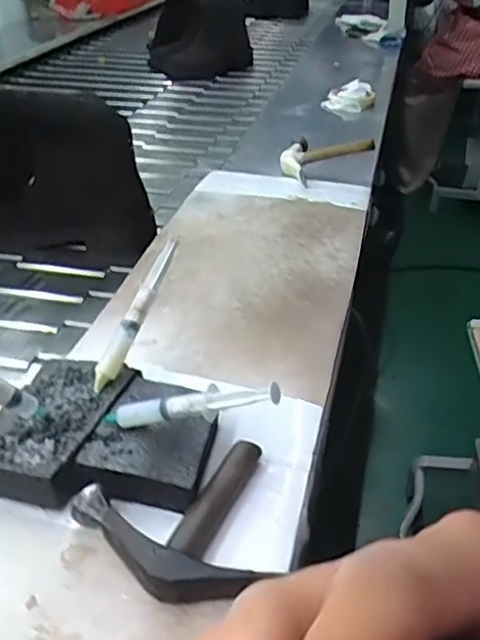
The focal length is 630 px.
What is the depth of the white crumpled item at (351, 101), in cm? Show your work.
Endpoints: (326, 111), (370, 85)
Actual span ≈ 10.6 cm
Span in pixels = √((370 − 326)² + (111 − 85)²) = 51 px
Distance = focal length × actual span / span in pixels = 630 × 10.6 / 51 = 130.9 cm
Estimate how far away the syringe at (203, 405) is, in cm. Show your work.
Endpoints: (108, 422), (280, 388)
Actual span ≈ 12.5 cm
Span in pixels = √((280 − 108)² + (422 − 388)²) = 175 px
Distance = focal length × actual span / span in pixels = 630 × 12.5 / 175 = 45.0 cm
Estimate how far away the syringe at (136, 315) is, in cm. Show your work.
Endpoints: (177, 239), (95, 394)
Actual span ≈ 14.7 cm
Span in pixels = √((177 − 95)² + (394 − 239)²) = 175 px
Distance = focal length × actual span / span in pixels = 630 × 14.7 / 175 = 52.9 cm
